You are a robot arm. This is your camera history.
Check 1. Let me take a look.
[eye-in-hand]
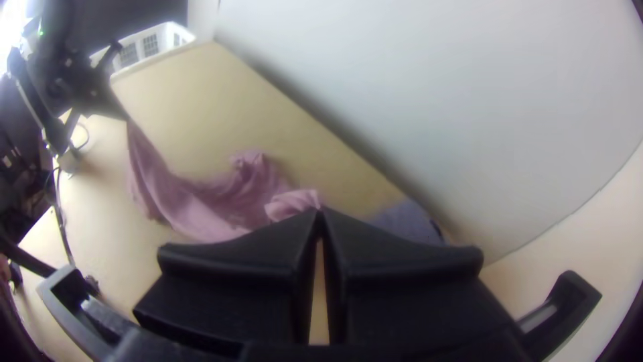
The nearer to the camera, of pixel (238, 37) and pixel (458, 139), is pixel (458, 139).
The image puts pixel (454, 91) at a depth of 0.546 m.
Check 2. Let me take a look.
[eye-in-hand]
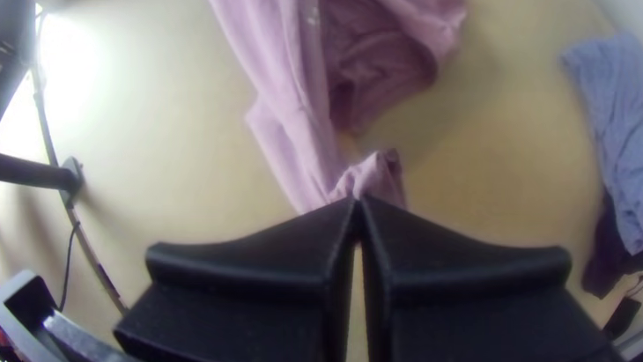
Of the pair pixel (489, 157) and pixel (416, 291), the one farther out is pixel (489, 157).
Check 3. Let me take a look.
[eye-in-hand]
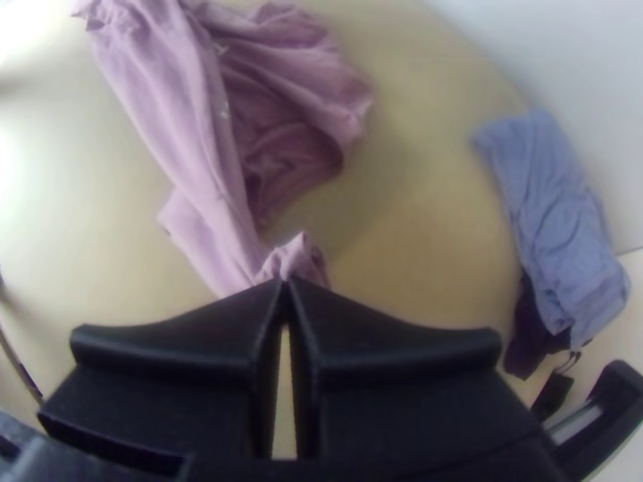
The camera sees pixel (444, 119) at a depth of 0.340 m.
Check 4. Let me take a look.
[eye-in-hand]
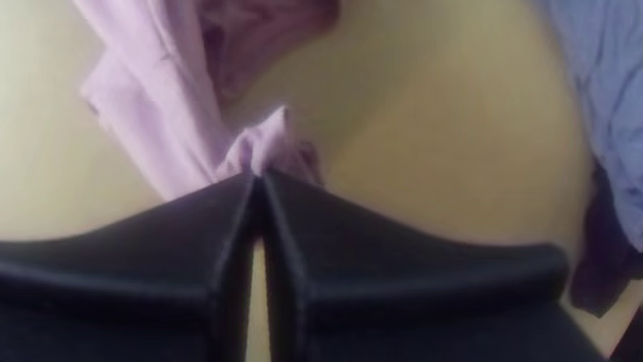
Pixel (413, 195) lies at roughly 0.303 m from the camera.
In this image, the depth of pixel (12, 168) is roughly 0.243 m.
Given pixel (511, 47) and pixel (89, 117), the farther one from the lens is pixel (511, 47).
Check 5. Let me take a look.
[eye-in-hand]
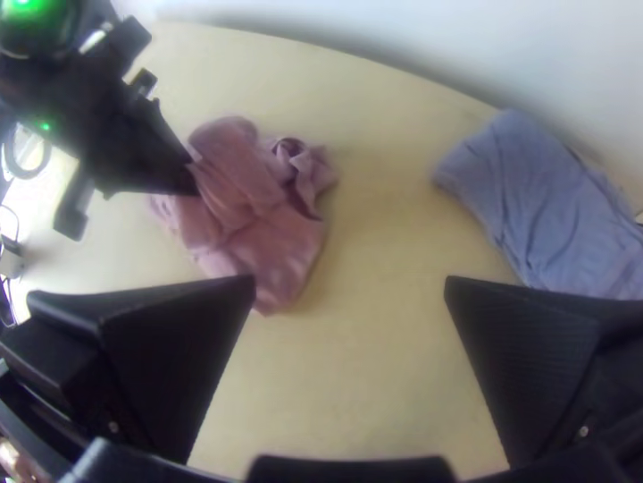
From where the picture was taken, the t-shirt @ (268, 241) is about 0.308 m away.
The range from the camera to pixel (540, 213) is 0.273 m.
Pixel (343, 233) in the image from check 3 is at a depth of 0.291 m.
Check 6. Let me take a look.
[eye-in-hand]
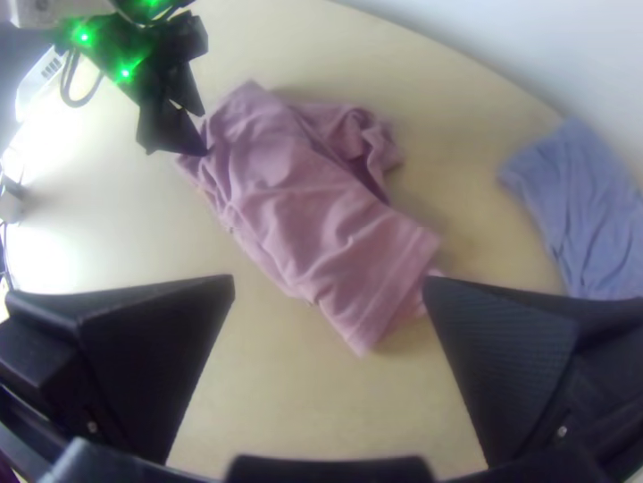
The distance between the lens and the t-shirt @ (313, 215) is 0.277 m.
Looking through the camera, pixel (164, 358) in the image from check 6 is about 0.066 m away.
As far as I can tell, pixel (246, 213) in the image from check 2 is 0.274 m from the camera.
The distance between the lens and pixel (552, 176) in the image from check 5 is 0.271 m.
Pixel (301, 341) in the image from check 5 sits 0.311 m from the camera.
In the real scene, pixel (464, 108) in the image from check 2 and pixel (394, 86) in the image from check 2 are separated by 0.074 m, point to point.
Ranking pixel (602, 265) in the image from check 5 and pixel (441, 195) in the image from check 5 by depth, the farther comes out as pixel (441, 195) in the image from check 5.
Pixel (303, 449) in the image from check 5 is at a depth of 0.272 m.
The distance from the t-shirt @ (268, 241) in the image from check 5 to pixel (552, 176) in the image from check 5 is 0.325 m.
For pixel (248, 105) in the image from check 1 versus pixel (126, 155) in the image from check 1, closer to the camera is pixel (126, 155) in the image from check 1.
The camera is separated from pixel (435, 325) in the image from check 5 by 0.299 m.
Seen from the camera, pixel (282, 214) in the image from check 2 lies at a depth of 0.272 m.
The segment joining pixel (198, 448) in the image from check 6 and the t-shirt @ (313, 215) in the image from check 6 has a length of 0.274 m.
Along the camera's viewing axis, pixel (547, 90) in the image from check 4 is 0.334 m out.
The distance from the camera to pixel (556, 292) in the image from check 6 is 0.260 m.
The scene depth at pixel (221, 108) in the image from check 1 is 0.599 m.
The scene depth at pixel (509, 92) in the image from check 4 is 0.325 m.
